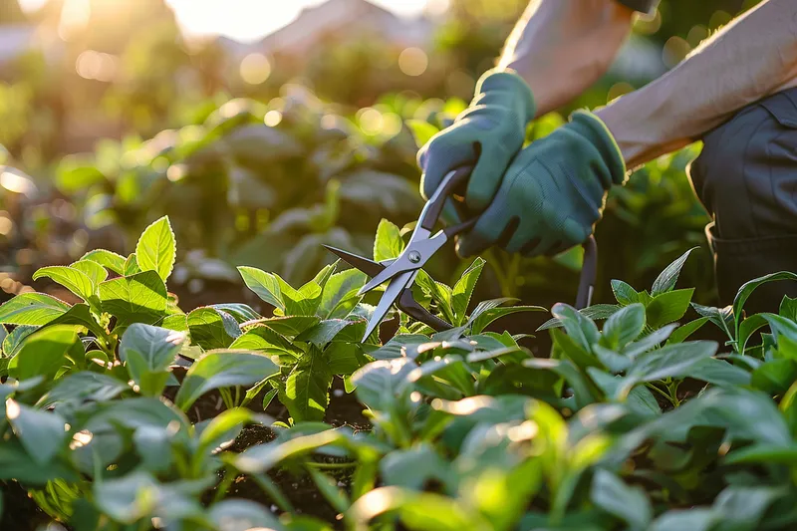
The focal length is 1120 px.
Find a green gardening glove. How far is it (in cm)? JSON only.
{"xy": [551, 192], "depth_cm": 112.3}
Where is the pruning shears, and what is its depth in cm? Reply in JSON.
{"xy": [427, 250], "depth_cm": 99.0}
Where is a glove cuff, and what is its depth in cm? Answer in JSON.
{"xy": [602, 144], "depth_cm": 113.0}
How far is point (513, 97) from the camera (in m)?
1.18
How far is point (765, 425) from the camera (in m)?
0.72
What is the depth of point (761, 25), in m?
1.12
